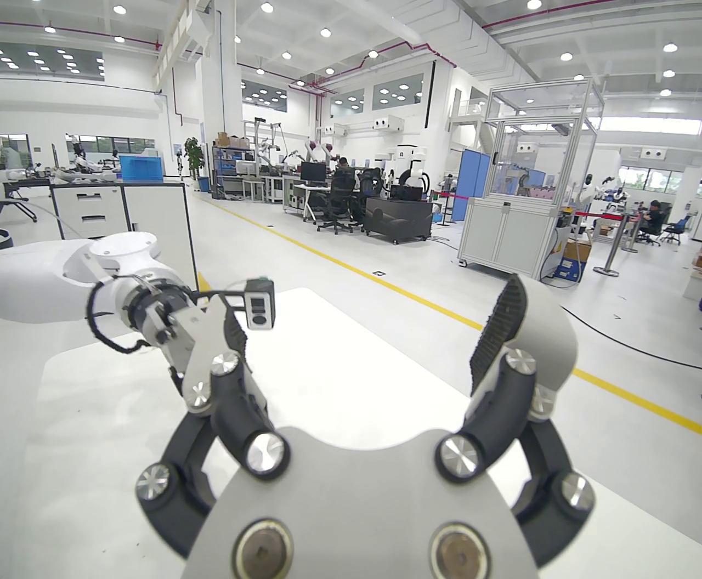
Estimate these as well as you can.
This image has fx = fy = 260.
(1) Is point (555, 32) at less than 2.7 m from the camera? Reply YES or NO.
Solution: NO.
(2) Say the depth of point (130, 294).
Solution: 0.27 m.
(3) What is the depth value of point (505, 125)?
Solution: 2.68 m.
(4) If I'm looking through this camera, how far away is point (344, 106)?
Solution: 7.12 m.
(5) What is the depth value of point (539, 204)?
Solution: 2.56 m.
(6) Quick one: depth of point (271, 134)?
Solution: 6.54 m.
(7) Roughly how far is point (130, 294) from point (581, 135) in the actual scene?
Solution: 3.30 m.
